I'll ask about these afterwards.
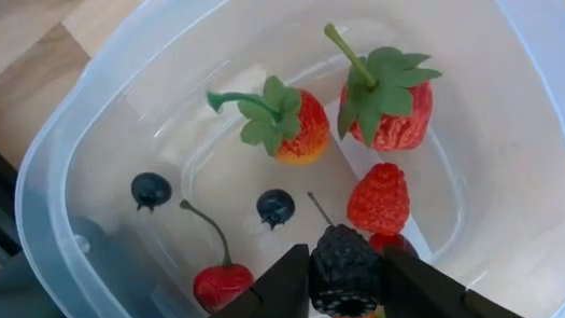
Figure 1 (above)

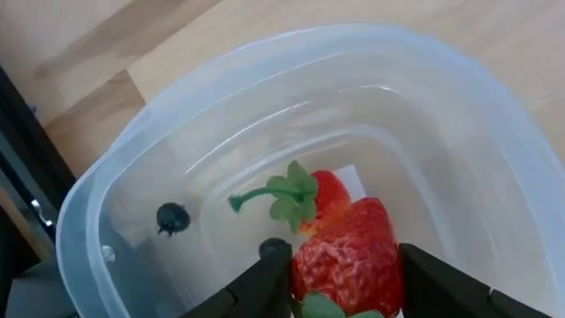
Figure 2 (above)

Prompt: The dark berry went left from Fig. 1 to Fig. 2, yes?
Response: yes

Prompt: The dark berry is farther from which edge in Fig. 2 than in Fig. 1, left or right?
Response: right

